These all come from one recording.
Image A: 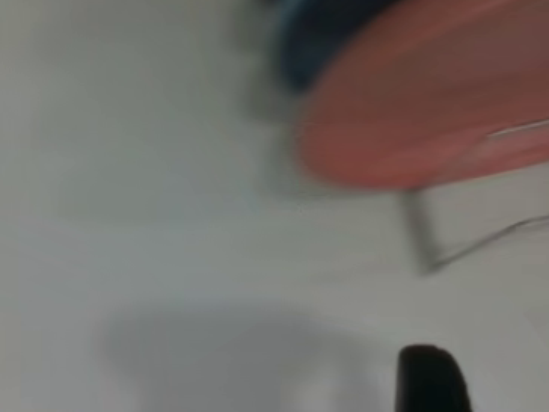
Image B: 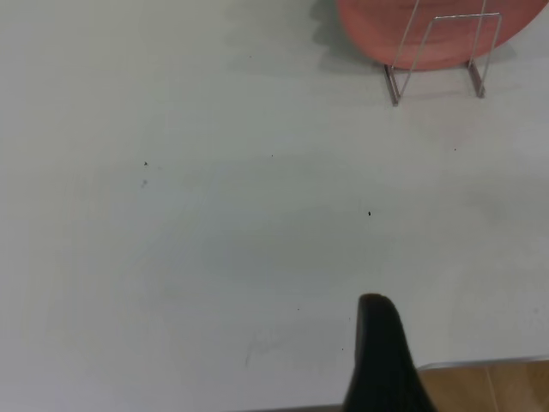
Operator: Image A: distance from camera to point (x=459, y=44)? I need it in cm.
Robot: About 29.3 centimeters
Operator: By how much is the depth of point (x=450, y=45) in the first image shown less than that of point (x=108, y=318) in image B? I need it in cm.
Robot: 14.5 centimeters
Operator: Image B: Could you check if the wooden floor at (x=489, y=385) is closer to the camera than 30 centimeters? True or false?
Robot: False
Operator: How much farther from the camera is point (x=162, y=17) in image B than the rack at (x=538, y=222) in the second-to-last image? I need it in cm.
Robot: 14.6 centimeters
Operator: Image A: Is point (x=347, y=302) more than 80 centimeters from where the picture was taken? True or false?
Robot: False
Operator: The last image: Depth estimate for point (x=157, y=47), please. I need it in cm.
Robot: About 57.0 centimeters
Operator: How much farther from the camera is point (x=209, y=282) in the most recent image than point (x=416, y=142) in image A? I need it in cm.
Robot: 7.0 centimeters
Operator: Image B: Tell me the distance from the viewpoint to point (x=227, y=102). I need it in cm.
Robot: About 53.4 centimeters
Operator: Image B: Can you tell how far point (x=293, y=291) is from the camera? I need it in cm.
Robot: About 44.1 centimeters
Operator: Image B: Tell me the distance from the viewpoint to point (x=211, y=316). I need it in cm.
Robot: About 43.4 centimeters
